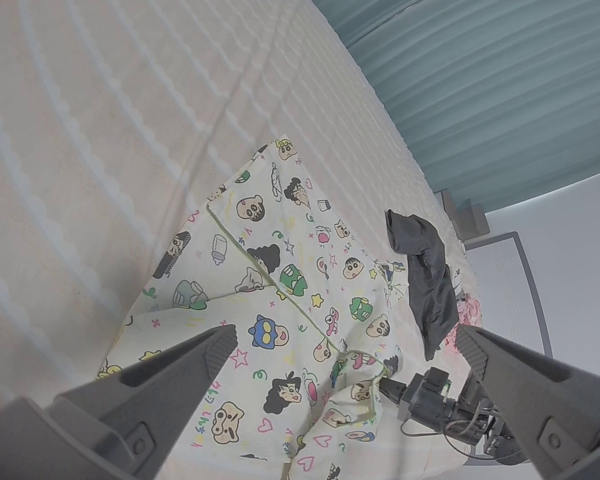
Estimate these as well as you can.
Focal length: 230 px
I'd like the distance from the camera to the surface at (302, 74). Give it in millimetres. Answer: Seen from the camera, the surface at (302, 74) lies at a depth of 551 mm.
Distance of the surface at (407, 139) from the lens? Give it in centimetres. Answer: Along the camera's viewing axis, the surface at (407, 139) is 139.5 cm out.
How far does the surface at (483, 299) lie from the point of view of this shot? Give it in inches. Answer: From where the picture was taken, the surface at (483, 299) is about 48.0 in away.
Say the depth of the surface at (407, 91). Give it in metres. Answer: The surface at (407, 91) is at a depth of 1.148 m.
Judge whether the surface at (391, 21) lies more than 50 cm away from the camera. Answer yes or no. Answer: yes
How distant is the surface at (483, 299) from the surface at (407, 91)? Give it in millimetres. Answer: From the surface at (407, 91) to the surface at (483, 299) it is 1437 mm.
